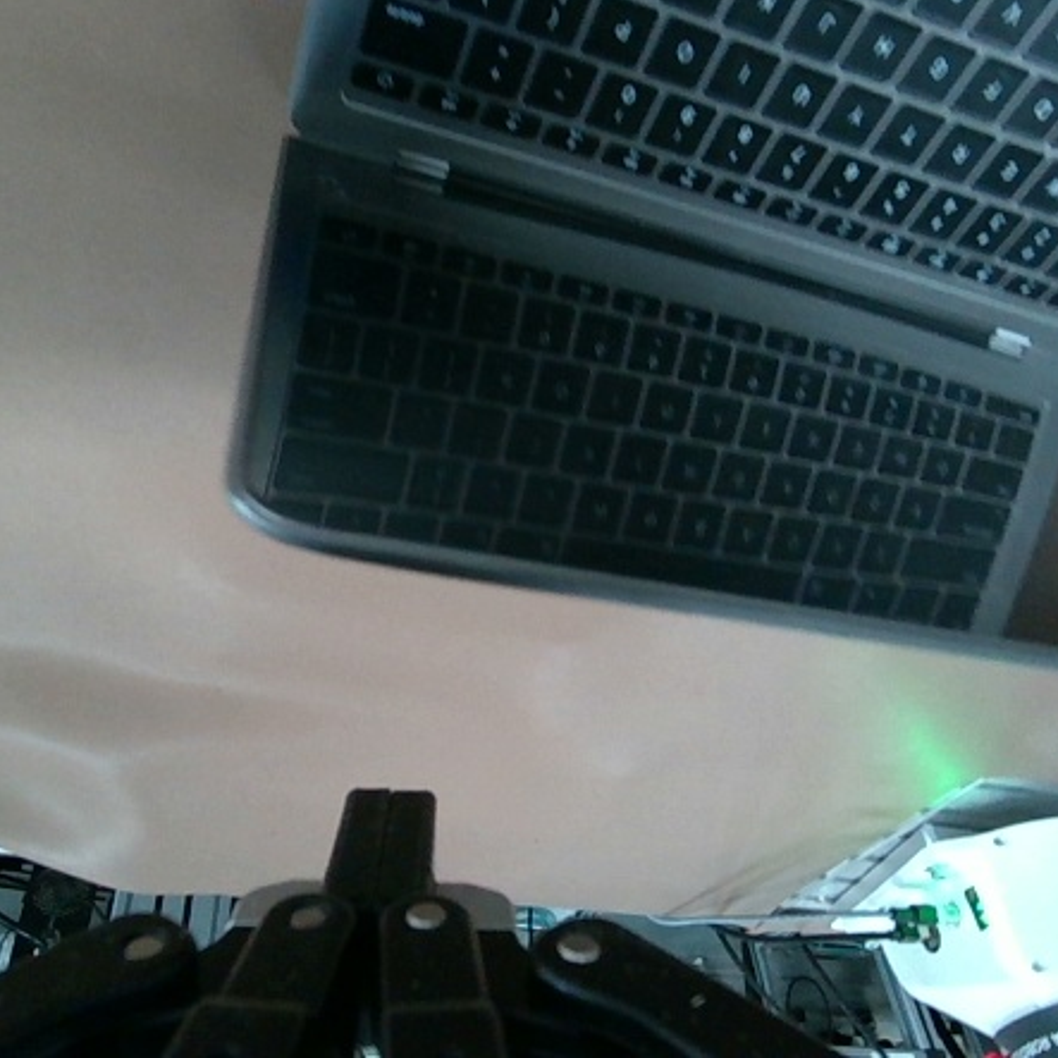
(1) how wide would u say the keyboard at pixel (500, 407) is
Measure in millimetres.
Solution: 89 millimetres
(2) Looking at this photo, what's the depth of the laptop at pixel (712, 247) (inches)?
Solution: 11.7 inches
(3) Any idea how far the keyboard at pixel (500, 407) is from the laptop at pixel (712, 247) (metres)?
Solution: 0.090 metres
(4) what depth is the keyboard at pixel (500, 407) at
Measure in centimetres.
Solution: 27.7 centimetres
